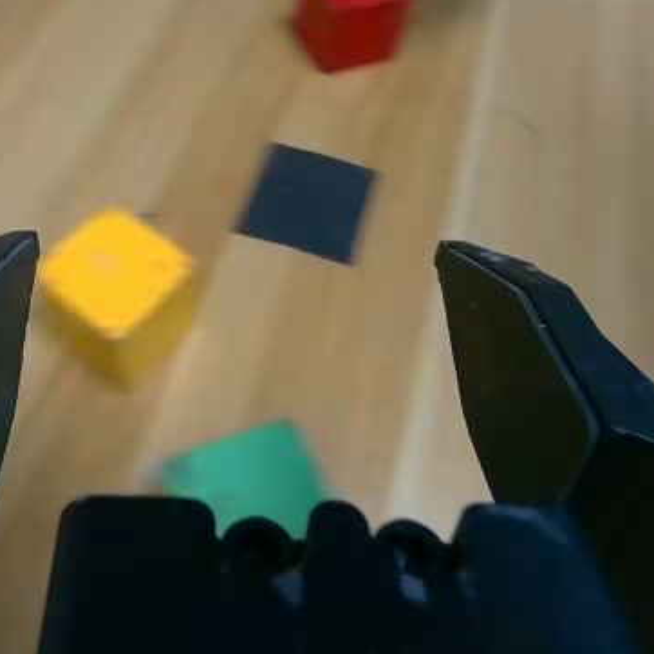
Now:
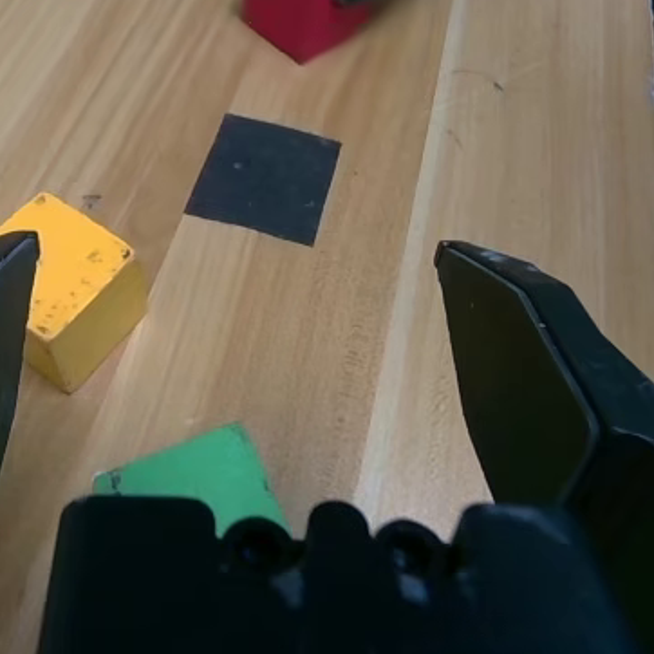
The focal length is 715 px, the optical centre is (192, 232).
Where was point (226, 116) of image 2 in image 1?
[272, 144]
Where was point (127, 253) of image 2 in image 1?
[184, 264]
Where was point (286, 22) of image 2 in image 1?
[330, 57]
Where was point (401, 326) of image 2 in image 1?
[434, 341]
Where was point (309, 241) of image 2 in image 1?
[348, 261]
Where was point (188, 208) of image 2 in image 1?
[236, 227]
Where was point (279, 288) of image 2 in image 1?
[320, 302]
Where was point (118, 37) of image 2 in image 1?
[172, 66]
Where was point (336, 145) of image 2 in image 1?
[375, 173]
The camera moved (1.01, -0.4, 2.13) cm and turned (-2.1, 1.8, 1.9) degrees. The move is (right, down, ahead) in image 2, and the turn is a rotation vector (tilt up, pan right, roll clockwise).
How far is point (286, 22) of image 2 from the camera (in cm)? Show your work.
Match in image 1: (330, 57)
Lens distortion: small
With the camera's turn undone = (330, 57) rotated by (2.1, -1.8, -1.9) degrees = (302, 26)
Disparity in x = 302 − 286 = 16 px
Pixels from centre = 302 − 192 = 110 px
Depth = (focal length × move right − pixels from centre × move ahead) ÷ disparity = (715 × 1.01 − 110 × 2.13) ÷ 16 = (722.15 − 234.3) ÷ 16 = 487.85 ÷ 16 = 30.5 cm
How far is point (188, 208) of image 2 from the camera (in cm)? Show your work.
Match in image 1: (236, 227)
Lens distortion: small
With the camera's turn undone = (236, 227) rotated by (2.1, -1.8, -1.9) degrees = (213, 200)
Disparity in x = 213 − 188 = 25 px
Pixels from centre = 213 − 192 = 21 px
Depth = (focal length × move right − pixels from centre × move ahead) ÷ disparity = (715 × 1.01 − 21 × 2.13) ÷ 25 = (722.15 − 44.73) ÷ 25 = 677.42 ÷ 25 = 27.1 cm
